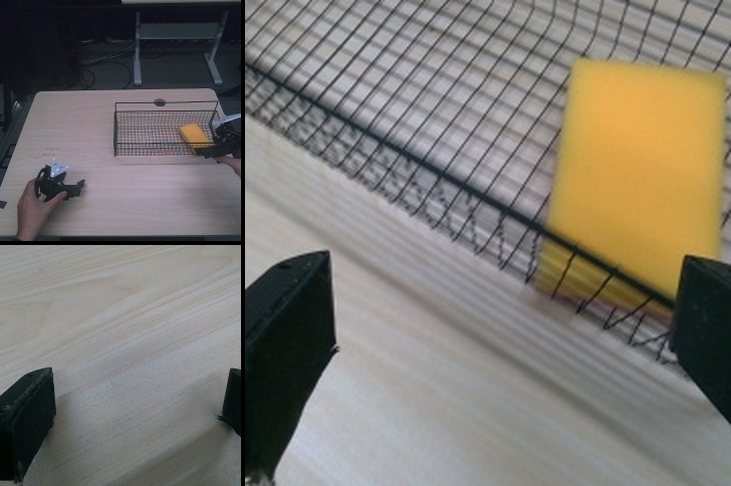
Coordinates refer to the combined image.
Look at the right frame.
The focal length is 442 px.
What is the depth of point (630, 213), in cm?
18.2
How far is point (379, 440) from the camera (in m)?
0.190
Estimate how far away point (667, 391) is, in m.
0.185
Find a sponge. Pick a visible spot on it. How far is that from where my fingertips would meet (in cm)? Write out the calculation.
Where the fingertips would meet: at (493, 268), depth ≈ 11.2 cm
Sponge: at (641, 173), depth ≈ 18.8 cm
Ahead = object depth - fingertip depth = 18.8 - 11.2 = 7.6 cm
Right of the fingertips ≈ 6.9 cm
Down from the fingertips ≈ -3.6 cm
Total distance = √(ahead² + right² + down²) = √(7.6² + 6.9² + (-3.6)²) = 10.9 cm
